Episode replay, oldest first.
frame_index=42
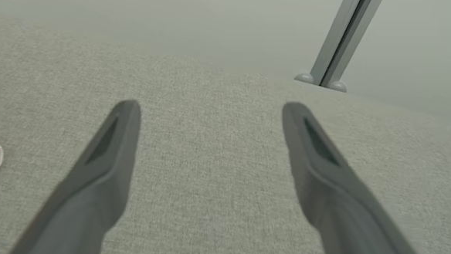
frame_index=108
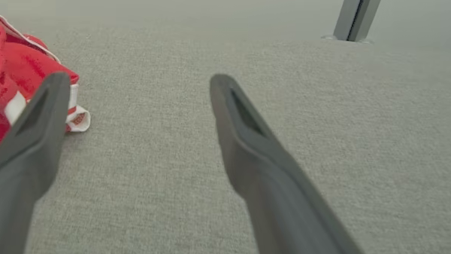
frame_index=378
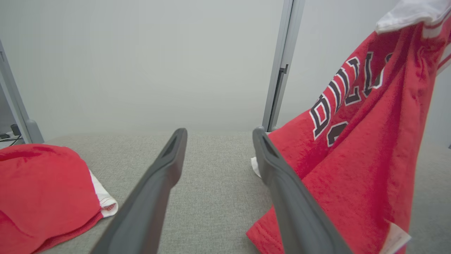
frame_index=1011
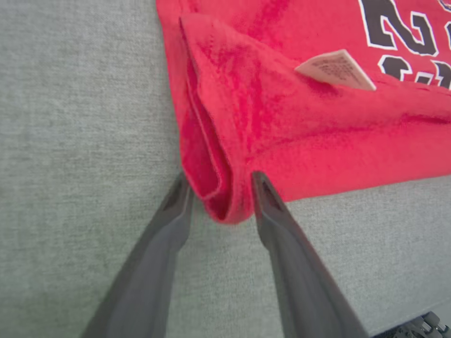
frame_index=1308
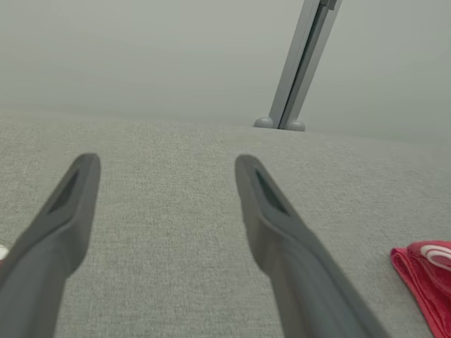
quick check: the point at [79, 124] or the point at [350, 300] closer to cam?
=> point at [350, 300]
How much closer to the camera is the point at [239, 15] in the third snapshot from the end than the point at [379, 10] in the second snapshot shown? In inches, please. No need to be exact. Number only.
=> 7
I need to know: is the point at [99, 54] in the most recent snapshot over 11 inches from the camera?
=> yes
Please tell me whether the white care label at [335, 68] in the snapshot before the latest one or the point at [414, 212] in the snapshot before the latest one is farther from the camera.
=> point at [414, 212] in the snapshot before the latest one
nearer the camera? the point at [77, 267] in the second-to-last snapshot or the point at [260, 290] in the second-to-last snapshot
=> point at [77, 267] in the second-to-last snapshot
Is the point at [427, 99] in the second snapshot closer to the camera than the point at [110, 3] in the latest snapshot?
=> yes
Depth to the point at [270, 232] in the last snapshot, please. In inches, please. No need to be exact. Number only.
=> 3
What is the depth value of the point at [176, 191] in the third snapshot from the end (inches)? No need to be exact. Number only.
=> 10
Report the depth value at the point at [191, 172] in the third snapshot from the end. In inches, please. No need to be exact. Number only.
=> 11
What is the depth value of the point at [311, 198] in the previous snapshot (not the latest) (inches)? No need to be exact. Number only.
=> 5
